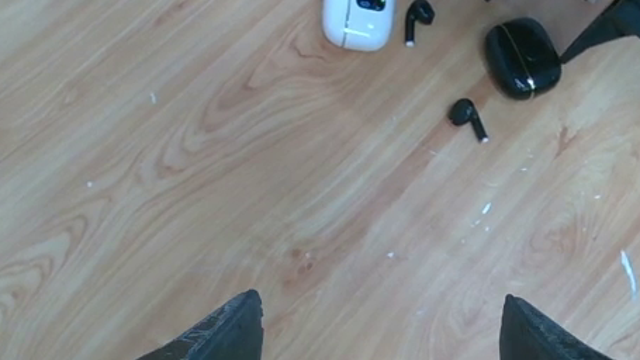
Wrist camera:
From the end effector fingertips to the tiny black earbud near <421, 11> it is 30.1 centimeters.
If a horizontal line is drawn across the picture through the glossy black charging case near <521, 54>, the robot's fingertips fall below it.
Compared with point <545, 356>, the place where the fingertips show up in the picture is higher.
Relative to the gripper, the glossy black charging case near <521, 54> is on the right.
